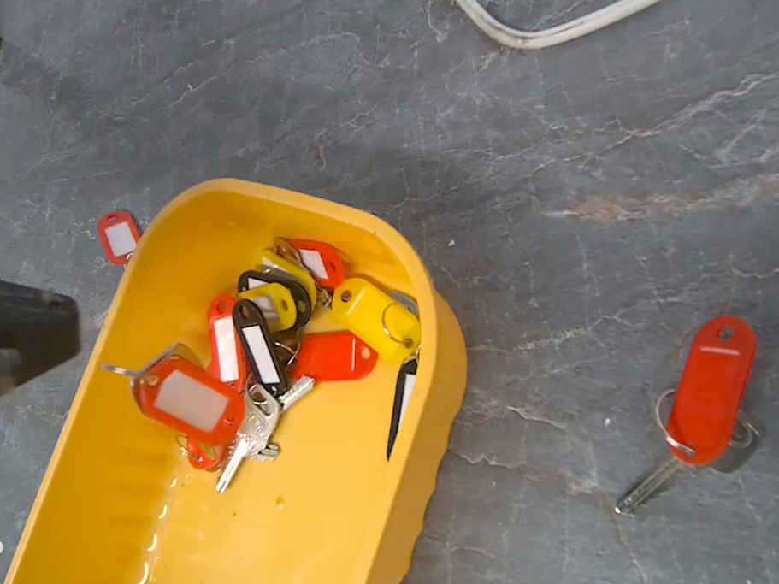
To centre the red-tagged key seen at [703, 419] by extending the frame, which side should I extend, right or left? Right.
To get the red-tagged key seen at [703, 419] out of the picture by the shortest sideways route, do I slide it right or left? Right.
